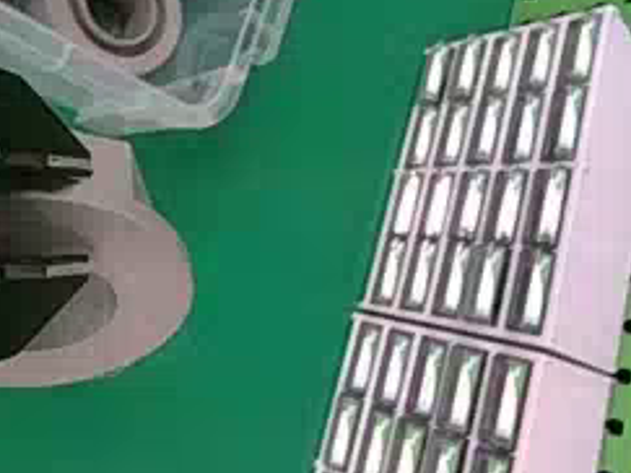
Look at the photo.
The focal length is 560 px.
Next: depth of the spot at pixel 608,152 minus depth of the spot at pixel 35,29.
Options: 6.8 inches | 4.5 inches | 10.1 inches | 3.0 inches
10.1 inches
What's the spatial distance between the spot at pixel 359,97 and the spot at pixel 81,409?
Options: 8.0 inches | 3.9 inches | 16.3 inches
16.3 inches
Less than 10 inches from the camera: is that where the spot at pixel 258,110 is?
Options: No | Yes
No
Tell me the distance from the viewpoint to the spot at pixel 81,409.
Options: 10.3 inches | 17.4 inches | 6.0 inches | 29.6 inches
17.4 inches
What distance is the spot at pixel 556,136 from the camera at?
Options: 6.7 inches | 11.7 inches | 20.4 inches
20.4 inches
what depth is the spot at pixel 151,430 at
Options: 10.3 inches | 65.1 inches | 35.2 inches | 19.0 inches
19.0 inches
Compute the depth of the spot at pixel 359,97 in camera coordinates.
Options: 12.2 inches | 24.5 inches | 48.9 inches | 97.8 inches
24.5 inches
Give the 3D distance separating the spot at pixel 556,136 and the spot at pixel 151,430.
Options: 37.3 inches | 54.3 inches | 25.7 inches | 17.6 inches
17.6 inches
